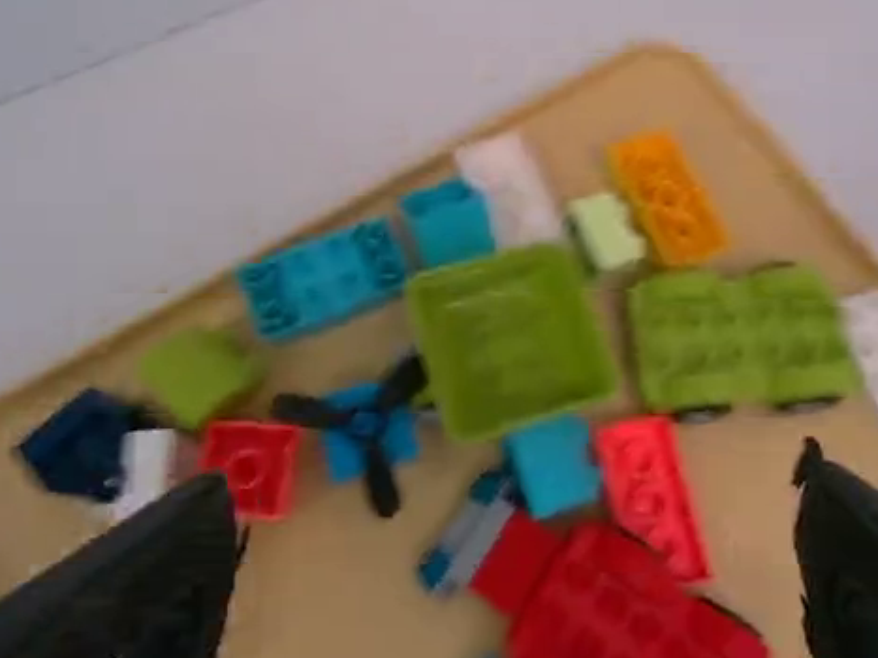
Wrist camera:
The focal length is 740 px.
If the image were rotated by two quarter turns, would the small pale green brick located at x=600, y=215 sit on the right or left?
left
Pushing the small pale green brick located at x=600, y=215 rightward: does that bring it nearer the image centre?
no
